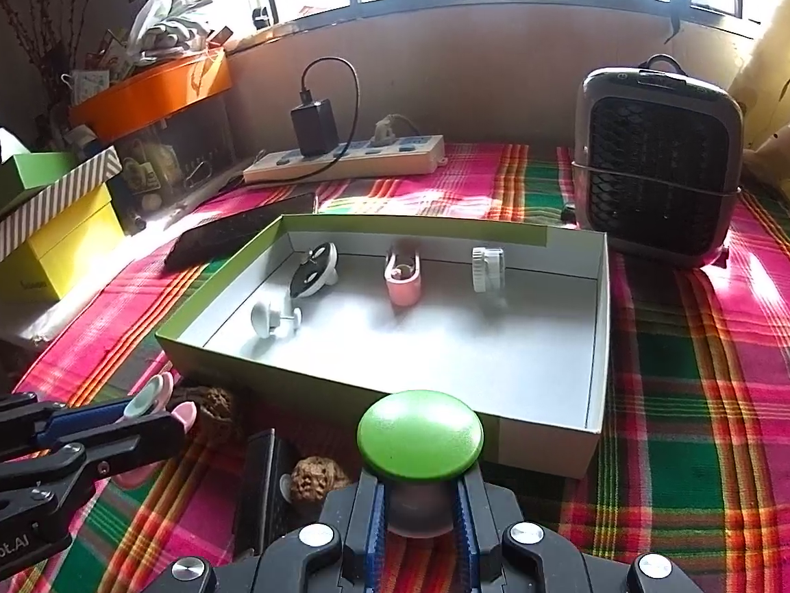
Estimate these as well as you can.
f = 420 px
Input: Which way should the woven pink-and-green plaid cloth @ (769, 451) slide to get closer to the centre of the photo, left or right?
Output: Left.
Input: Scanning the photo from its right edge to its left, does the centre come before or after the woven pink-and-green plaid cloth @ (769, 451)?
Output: After.
